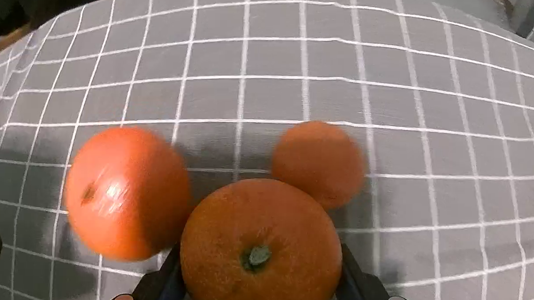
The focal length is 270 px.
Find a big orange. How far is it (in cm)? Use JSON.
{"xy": [261, 248], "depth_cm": 7.8}
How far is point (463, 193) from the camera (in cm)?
14.2
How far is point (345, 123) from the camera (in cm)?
16.0
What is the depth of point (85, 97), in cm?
17.0
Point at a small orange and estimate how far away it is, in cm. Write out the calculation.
Pixel: (315, 156)
Endpoints: (281, 136), (362, 186)
Apparent size = √((362 − 281)² + (186 − 136)²) = 95 px
Real size ≈ 4.4 cm
Distance from the camera = focal length × real size / apparent size = 270 × 4.4 / 95 = 12.5 cm
